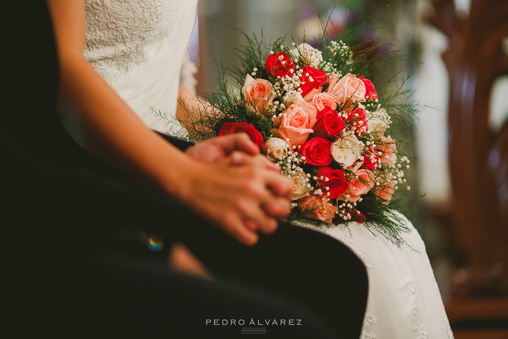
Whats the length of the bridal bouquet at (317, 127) ~30 cm
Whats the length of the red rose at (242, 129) ~5 cm
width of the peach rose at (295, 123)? ~6 cm
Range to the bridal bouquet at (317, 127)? ~59 cm
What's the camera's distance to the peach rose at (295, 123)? ~58 cm
